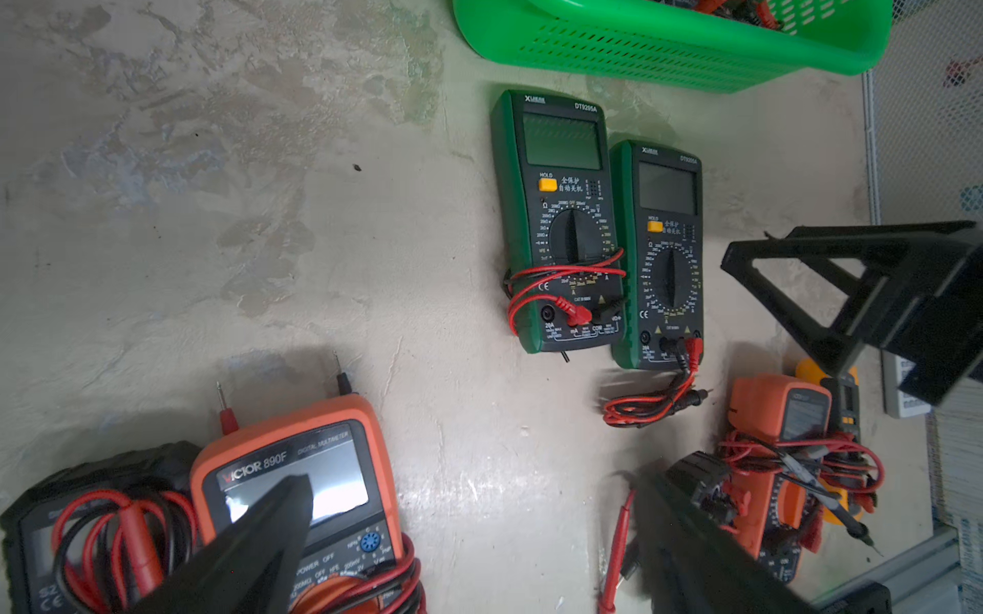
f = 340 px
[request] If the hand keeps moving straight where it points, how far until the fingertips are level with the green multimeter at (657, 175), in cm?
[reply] To be level with the green multimeter at (657, 175), the gripper must still advance 21.9 centimeters.
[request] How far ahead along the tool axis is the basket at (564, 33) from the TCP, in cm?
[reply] The fingertips would come level with the basket at (564, 33) after a forward move of 19.3 centimeters.
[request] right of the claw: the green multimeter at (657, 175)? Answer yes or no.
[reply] yes
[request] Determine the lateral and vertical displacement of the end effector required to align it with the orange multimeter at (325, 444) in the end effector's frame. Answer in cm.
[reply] Aligning the claw with the orange multimeter at (325, 444) in gripper coordinates takes 7.2 centimeters to the left and 4.2 centimeters down.
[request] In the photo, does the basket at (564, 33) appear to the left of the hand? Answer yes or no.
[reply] no
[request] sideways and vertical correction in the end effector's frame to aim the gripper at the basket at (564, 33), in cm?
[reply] The sideways and vertical offset from the gripper's axis to the basket at (564, 33) is 5.3 centimeters to the right and 12.9 centimeters up.
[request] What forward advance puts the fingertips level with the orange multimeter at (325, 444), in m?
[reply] Projected onto the approach axis, the distance from the fingertips to the orange multimeter at (325, 444) comes to 0.054 meters.
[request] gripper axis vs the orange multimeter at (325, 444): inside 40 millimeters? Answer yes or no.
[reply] no
